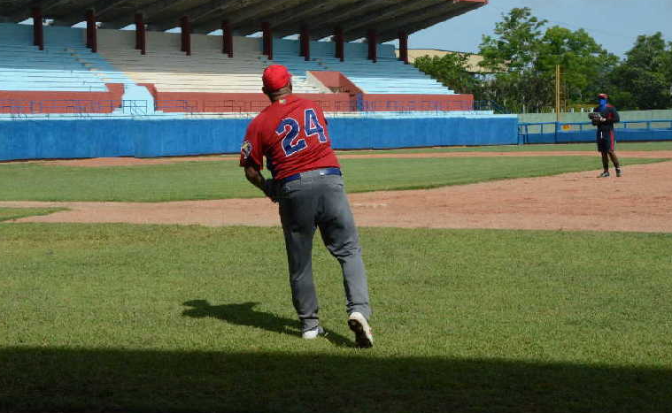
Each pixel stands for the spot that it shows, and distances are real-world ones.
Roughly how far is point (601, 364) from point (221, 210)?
11303 millimetres

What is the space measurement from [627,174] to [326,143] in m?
18.0

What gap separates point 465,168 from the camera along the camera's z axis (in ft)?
93.7

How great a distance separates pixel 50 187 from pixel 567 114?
5110cm

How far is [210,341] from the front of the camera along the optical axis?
6.21 m

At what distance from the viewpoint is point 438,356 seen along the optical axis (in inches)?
220

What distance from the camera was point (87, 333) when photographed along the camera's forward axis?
6432 mm

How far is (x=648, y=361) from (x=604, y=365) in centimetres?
29

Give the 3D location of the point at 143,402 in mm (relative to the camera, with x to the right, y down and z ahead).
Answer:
(-978, 1000, 4736)

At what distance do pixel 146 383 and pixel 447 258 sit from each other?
16.6 ft

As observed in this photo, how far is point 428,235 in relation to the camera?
11643mm

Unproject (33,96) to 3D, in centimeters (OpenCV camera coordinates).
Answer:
(-1380, -501, 4248)

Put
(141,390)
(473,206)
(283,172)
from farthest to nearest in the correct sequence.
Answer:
1. (473,206)
2. (283,172)
3. (141,390)

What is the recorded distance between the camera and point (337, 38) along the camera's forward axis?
6197 centimetres

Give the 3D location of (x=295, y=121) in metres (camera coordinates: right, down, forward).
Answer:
(-0.27, -0.56, 6.08)

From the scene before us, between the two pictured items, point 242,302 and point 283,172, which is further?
point 242,302

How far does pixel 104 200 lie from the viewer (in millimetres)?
19216

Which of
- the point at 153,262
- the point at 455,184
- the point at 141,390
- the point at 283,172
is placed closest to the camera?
the point at 141,390

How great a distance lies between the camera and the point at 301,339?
6.27m

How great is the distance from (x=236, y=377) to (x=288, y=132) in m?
1.69

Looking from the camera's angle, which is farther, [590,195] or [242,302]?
[590,195]

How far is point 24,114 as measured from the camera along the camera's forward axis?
133 feet

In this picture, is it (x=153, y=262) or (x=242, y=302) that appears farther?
(x=153, y=262)
